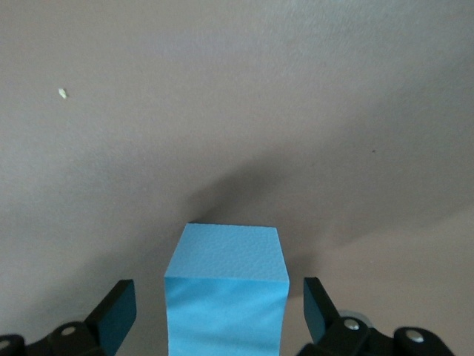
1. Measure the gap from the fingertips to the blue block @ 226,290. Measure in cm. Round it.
~3 cm
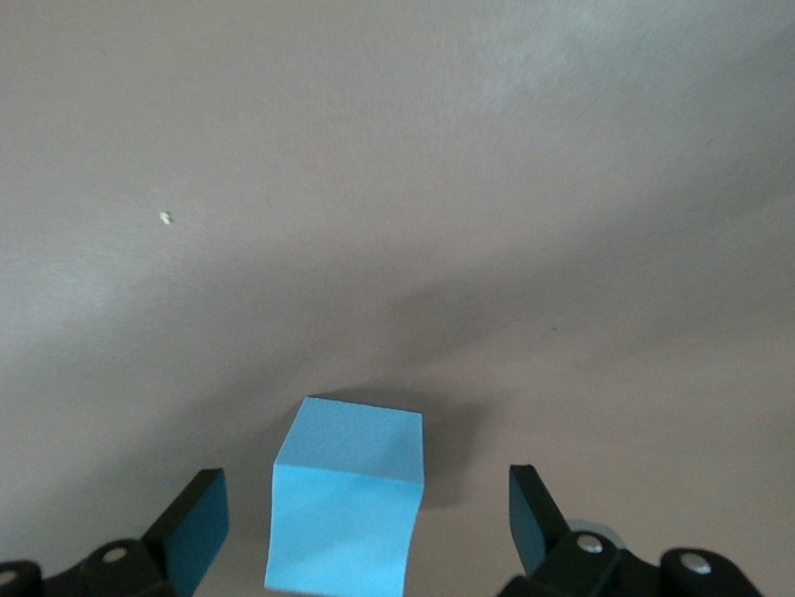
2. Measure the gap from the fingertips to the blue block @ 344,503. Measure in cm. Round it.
~3 cm
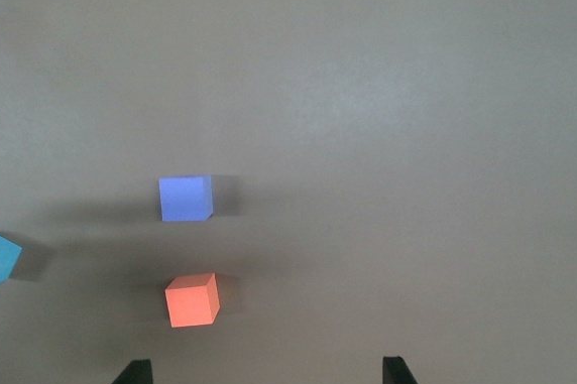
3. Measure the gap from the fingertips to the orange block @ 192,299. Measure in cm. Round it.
~43 cm
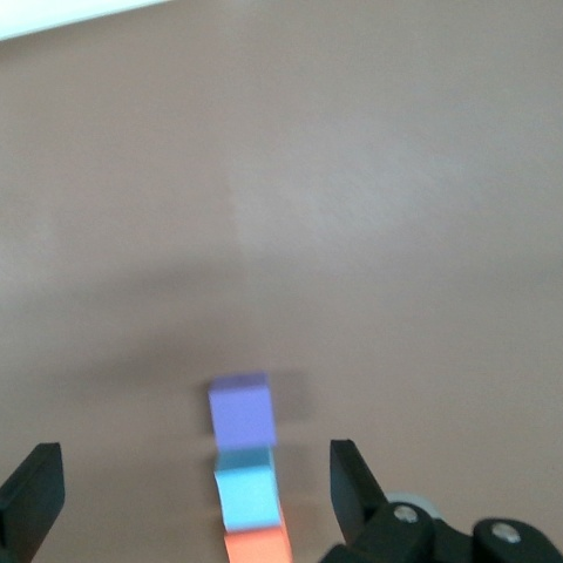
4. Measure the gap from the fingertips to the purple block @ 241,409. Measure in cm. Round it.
~31 cm
